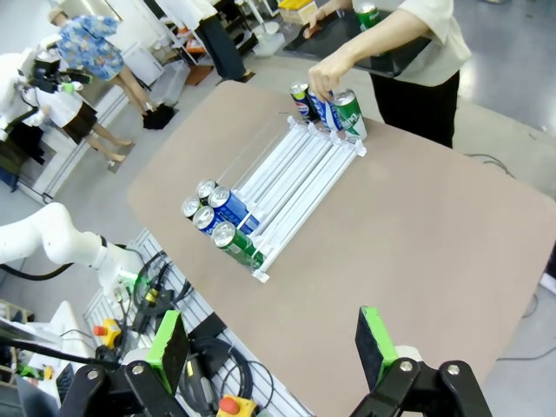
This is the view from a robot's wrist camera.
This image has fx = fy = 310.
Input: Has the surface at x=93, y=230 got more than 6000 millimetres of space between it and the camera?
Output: no
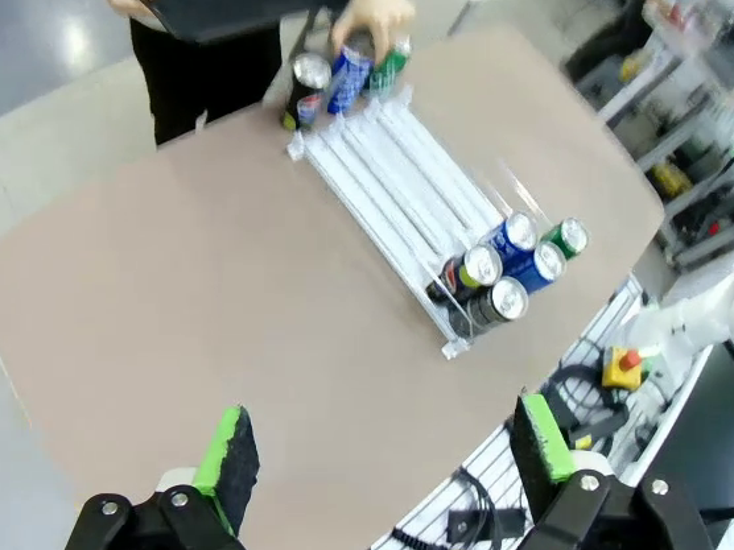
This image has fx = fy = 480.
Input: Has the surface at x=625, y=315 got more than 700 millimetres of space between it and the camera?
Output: yes
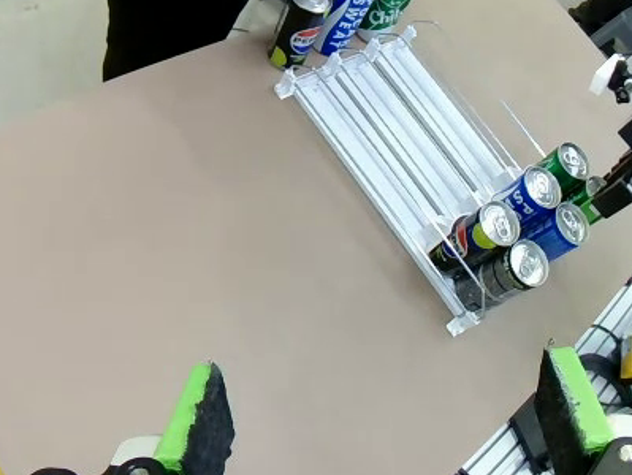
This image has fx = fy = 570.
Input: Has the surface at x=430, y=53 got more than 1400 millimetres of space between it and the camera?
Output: no
